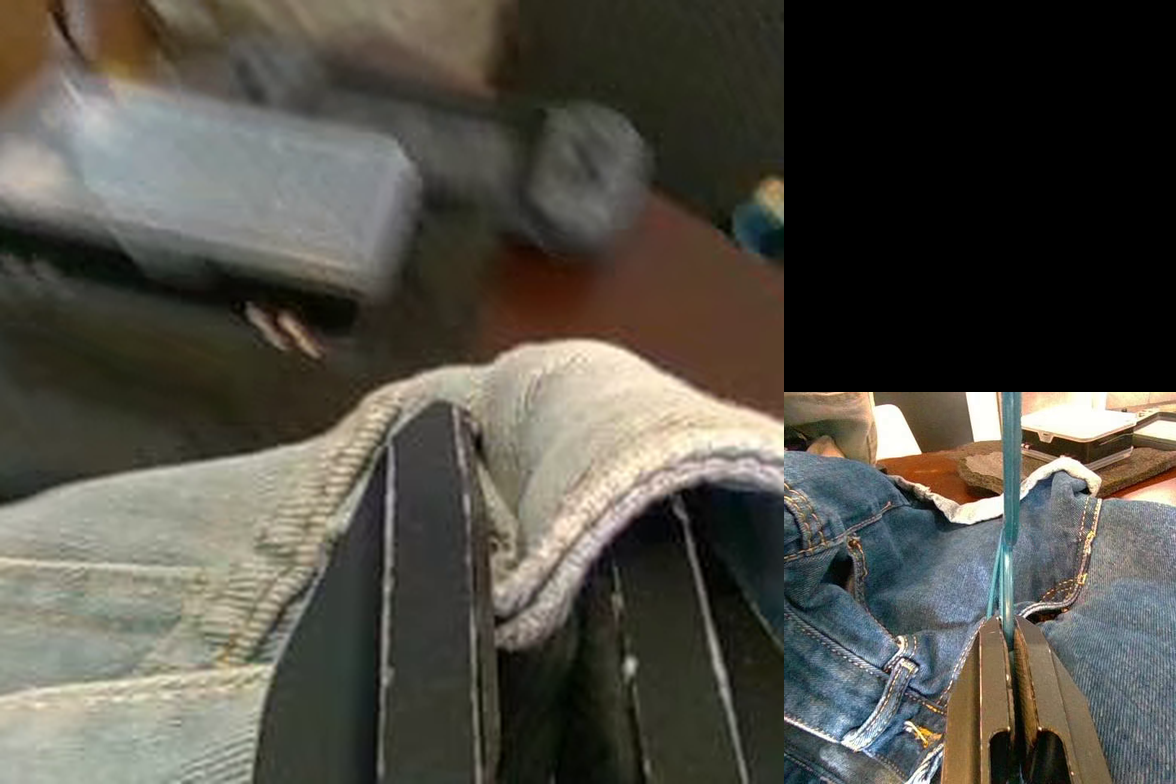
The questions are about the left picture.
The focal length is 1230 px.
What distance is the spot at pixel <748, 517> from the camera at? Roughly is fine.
86 mm
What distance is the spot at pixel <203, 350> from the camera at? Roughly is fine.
436 mm
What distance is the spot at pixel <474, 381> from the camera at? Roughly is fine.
112 mm
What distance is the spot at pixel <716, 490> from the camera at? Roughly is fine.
87 mm
